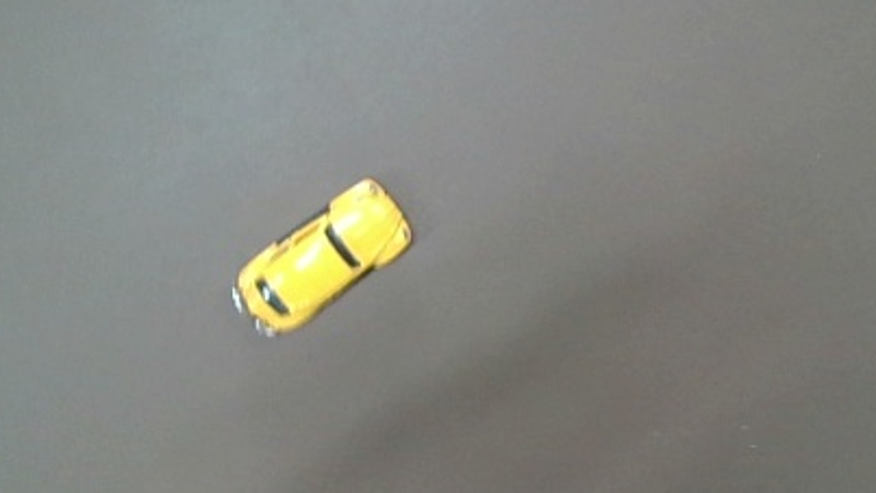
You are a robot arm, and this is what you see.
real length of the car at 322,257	11 centimetres.
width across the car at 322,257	4 centimetres.
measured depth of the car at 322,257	48 centimetres.
